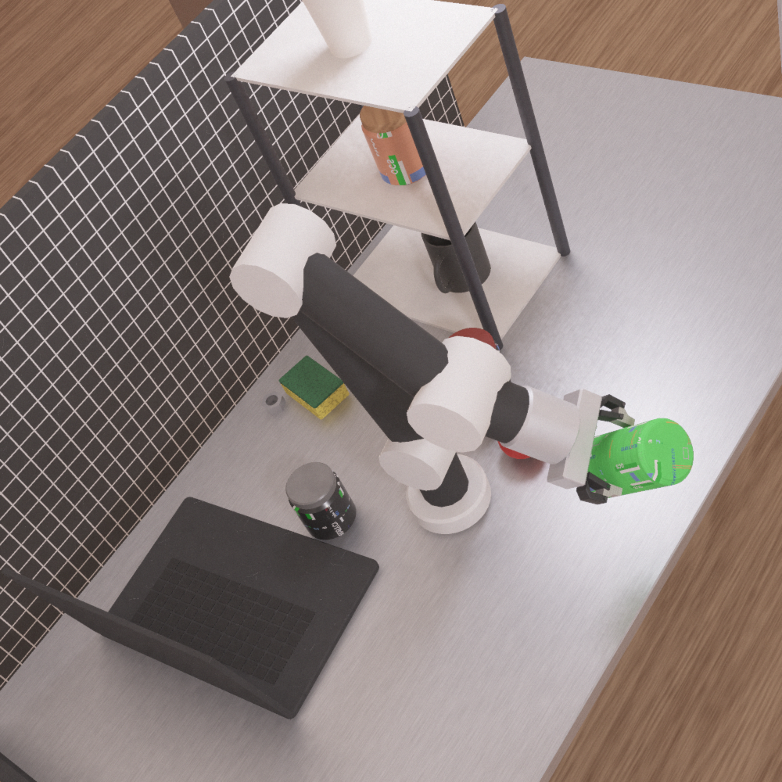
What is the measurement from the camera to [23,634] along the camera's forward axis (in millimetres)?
1962

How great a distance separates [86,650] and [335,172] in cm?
80.2

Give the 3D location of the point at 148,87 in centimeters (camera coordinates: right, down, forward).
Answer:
(-38.1, -47.7, 182.5)

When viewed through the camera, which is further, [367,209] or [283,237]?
[367,209]

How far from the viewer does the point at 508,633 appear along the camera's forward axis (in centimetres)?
147.4

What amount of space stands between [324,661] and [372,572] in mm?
138

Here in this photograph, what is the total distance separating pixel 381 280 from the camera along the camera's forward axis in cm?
194.6

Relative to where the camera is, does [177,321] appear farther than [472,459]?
Yes

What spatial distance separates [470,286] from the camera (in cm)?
167.0

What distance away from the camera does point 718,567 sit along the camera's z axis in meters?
2.41

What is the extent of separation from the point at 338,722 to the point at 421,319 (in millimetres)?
672

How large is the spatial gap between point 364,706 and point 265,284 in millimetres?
563

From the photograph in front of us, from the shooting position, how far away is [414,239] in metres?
1.98

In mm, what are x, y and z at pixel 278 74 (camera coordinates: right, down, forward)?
(-154, -434, 1590)

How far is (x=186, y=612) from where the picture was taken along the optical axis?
5.353 ft

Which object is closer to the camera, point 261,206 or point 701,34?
point 261,206

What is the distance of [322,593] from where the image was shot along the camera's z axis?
158.4 cm
